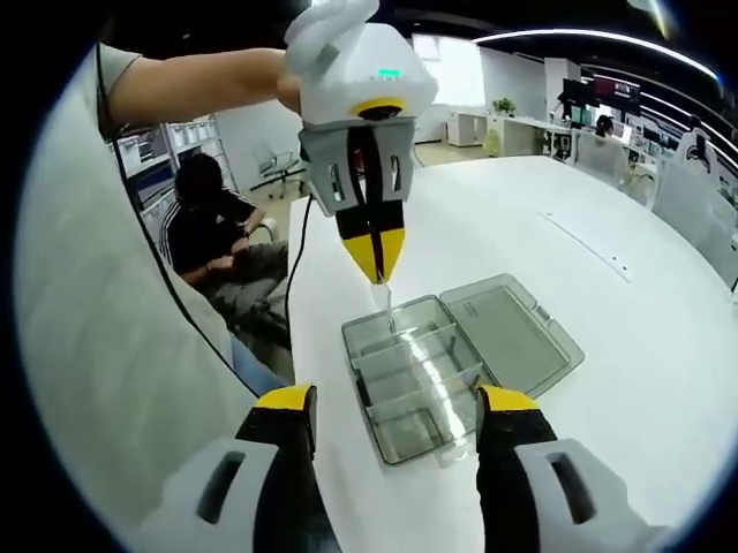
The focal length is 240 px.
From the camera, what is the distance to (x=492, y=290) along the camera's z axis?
0.31 metres

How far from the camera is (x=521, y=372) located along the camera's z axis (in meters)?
0.22

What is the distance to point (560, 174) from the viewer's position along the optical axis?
72.3cm

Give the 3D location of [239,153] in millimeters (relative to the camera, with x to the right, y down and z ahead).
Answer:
(-2572, -2200, 3243)

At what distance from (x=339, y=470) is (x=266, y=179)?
4.72m

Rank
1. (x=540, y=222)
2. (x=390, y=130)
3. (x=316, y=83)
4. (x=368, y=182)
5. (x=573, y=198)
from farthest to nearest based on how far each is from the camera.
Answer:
(x=573, y=198) > (x=540, y=222) > (x=368, y=182) > (x=390, y=130) > (x=316, y=83)

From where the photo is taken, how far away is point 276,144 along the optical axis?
3.37m

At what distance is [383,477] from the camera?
0.573ft

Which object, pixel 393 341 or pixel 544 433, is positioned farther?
pixel 393 341

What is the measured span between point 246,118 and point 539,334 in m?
4.64

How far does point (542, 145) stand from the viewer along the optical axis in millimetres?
3210

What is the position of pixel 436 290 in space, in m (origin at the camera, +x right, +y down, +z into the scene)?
(0.072, 0.016, 0.352)

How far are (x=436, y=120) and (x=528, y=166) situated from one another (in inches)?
161.20

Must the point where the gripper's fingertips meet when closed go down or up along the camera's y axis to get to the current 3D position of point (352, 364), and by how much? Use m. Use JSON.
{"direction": "down", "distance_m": 0.028}

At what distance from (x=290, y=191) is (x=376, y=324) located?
382.6 centimetres

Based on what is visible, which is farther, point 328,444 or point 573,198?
point 573,198

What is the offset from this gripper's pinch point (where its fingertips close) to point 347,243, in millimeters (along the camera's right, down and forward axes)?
(-41, -82, 50)

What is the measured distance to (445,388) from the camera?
0.21 m

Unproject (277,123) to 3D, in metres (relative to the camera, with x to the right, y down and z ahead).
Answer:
(-1.843, -2.625, 3.164)

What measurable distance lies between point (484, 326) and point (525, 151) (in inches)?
170.95

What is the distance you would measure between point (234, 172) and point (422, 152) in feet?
11.12

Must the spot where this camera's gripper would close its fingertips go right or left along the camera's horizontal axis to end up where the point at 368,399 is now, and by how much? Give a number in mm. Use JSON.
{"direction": "left", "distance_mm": 29}

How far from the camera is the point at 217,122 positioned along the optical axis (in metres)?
2.74

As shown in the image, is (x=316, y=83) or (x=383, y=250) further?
(x=383, y=250)

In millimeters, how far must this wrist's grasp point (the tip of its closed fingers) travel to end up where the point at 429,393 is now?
97

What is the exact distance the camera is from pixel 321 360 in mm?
288

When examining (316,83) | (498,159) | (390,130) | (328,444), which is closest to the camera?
(316,83)
